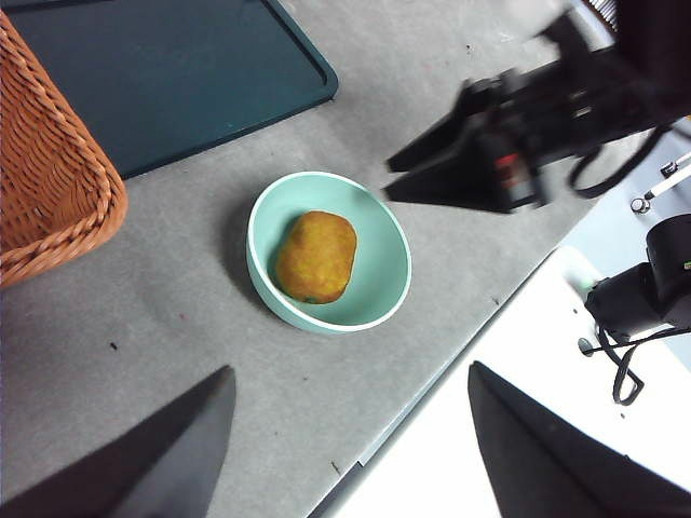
**Question:** What's bigger in reality, the bowl at (375,291) or the orange-brown oval fruit at (317,250)?
**Answer:** The bowl.

**Question:** Getting the brown wicker basket at (63,202) to the bowl at (375,291) means moving it which way on screen, right or left?
**Answer:** Right.

**Question:** Which horizontal direction does the brown wicker basket at (63,202) take toward the orange-brown oval fruit at (317,250) in this image, right or left?
**Answer:** Right.

**Question:** Relative to the bowl at (375,291), is the brown wicker basket at (63,202) up or down in the image?
**Answer:** Up.

